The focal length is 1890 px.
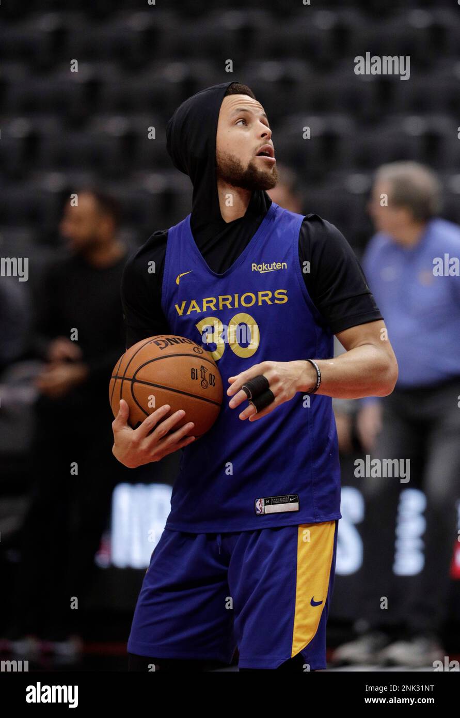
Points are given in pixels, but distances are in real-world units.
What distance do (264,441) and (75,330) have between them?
4278 millimetres

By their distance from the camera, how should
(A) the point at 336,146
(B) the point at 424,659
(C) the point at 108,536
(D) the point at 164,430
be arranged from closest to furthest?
(D) the point at 164,430, (B) the point at 424,659, (C) the point at 108,536, (A) the point at 336,146

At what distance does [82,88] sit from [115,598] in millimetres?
7778

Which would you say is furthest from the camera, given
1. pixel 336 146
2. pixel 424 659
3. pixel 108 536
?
pixel 336 146

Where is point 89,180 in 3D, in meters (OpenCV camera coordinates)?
(-1.01, -1.28, 13.55)

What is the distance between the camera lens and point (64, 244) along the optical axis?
12.7 meters

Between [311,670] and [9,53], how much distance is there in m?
13.5

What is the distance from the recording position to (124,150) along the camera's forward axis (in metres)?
14.1

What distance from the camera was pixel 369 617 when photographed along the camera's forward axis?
779 cm

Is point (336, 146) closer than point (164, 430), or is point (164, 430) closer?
point (164, 430)

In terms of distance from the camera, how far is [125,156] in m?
14.1

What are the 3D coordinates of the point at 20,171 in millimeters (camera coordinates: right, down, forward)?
(-1647, -1474, 14859)

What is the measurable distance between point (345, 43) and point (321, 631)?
11664 mm

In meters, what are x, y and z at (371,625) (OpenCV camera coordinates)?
(0.58, 1.10, 7.75)

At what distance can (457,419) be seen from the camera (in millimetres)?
7898

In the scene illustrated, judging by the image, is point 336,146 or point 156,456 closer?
point 156,456

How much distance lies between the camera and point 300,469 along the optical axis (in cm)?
448

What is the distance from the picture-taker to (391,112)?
14648 mm

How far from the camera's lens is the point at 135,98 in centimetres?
1534

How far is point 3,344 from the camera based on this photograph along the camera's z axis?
929 centimetres

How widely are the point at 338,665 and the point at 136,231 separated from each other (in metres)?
5.08

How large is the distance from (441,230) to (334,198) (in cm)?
367

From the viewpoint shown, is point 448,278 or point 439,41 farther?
point 439,41
